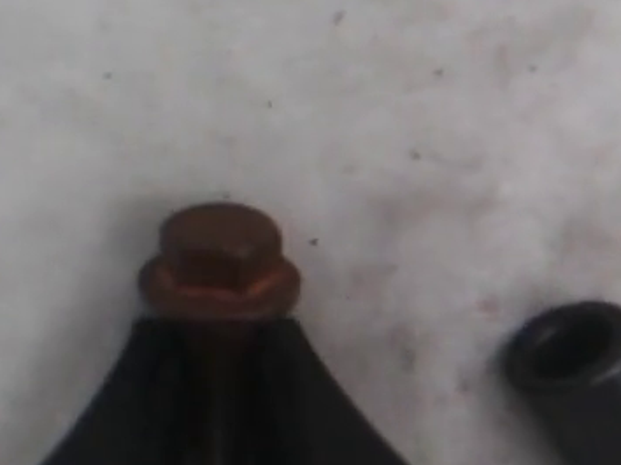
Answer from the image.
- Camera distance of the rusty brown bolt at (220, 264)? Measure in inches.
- 4.0 in
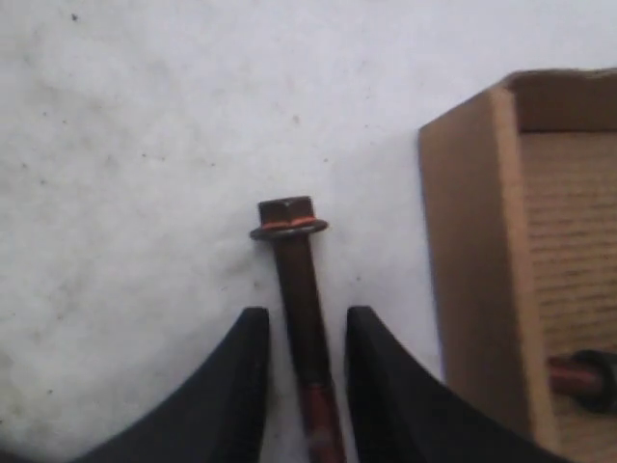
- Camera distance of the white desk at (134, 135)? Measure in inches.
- 4.8 in
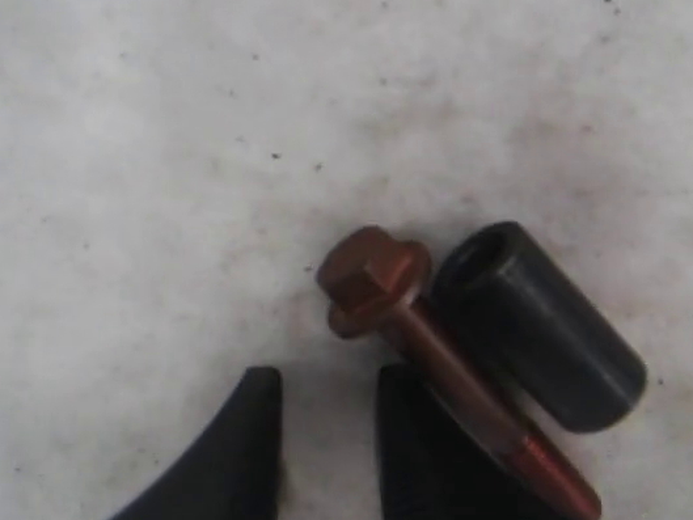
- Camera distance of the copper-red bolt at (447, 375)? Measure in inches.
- 4.1 in
